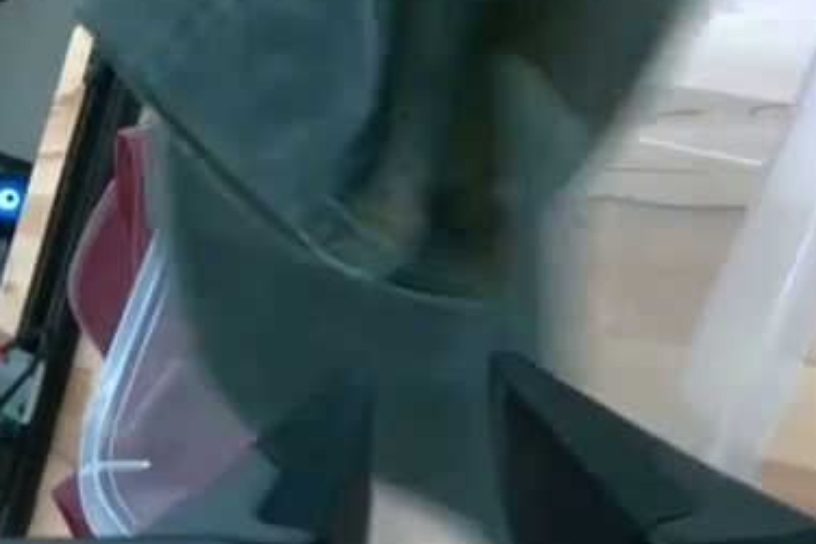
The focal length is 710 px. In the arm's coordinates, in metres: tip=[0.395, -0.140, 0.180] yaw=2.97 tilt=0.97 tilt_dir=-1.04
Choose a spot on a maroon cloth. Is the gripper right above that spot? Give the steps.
Maroon cloth: pixel (109, 253)
Going straight down, the gripper lands at: (790, 455)
Offset right in the image ≈ -0.373 m
Offset up in the image ≈ 0.146 m
Image right, in the arm's axes = (cos(yaw), sin(yaw)) = (cos(2.97), sin(2.97)) = (-0.985, 0.171)
Image up, in the arm's axes = (-sin(yaw), cos(yaw)) = (-0.171, -0.985)
Move = offset right × image right + offset up × image up = -0.373 × (-0.985, 0.171) + 0.146 × (-0.171, -0.985) = (0.342, -0.208) m
Target = tip + move = (0.395, -0.140) + (0.342, -0.208) = (0.737, -0.348) m
Distance to move = √(0.342² + (-0.208)²) = 0.400 m
Lined up (within 0.02 m)? 0.400 ≥ 0.02, so no
